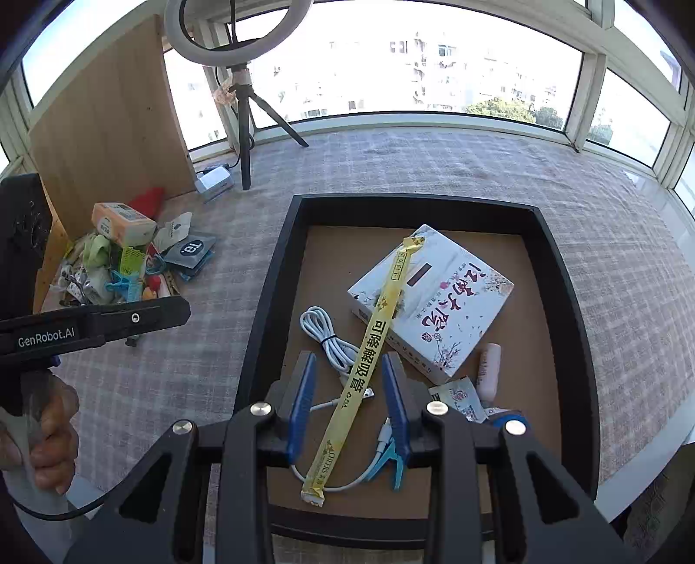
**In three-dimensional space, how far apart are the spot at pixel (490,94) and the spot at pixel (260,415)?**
Approx. 724 millimetres.

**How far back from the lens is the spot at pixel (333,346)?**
Approx. 234 millimetres.

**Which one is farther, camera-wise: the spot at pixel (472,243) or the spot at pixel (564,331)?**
The spot at pixel (472,243).

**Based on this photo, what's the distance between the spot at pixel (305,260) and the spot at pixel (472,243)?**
Approx. 211 millimetres.

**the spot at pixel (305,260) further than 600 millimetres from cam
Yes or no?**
No.

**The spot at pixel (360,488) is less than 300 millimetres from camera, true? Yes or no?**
Yes.

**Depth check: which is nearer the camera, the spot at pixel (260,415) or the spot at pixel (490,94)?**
The spot at pixel (260,415).

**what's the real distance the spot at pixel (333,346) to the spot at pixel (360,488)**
Approx. 133 millimetres.

